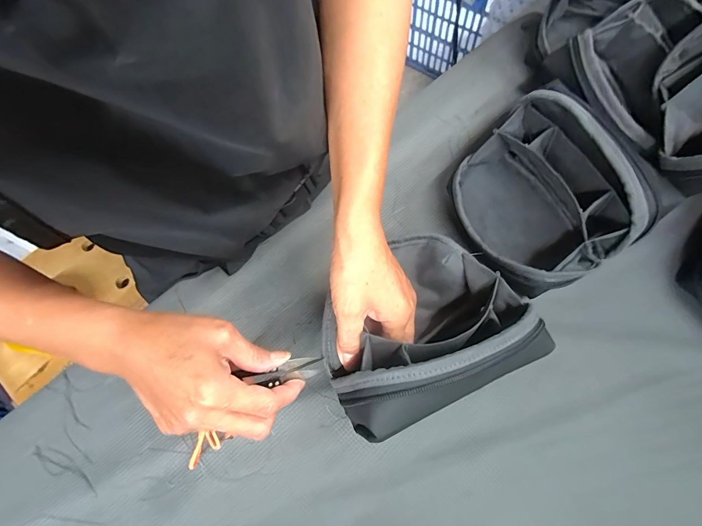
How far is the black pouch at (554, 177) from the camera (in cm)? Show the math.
Edges: (488, 262), (616, 136)
True size ≈ 17.6 cm
Apparent size = √((616 - 488)² + (262 - 136)²) = 180 px
Focal length ≈ 350 px
Distance from the camera = focal length · true size / apparent size = 350 · 17.6 / 180 = 34.2 cm
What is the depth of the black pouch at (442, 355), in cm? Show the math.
Edges: (338, 402), (528, 301)
True size ≈ 17.2 cm
Apparent size = √((528 - 338)² + (402 - 301)²) = 215 px
Distance from the camera = focal length · true size / apparent size = 350 · 17.2 / 215 = 28.0 cm
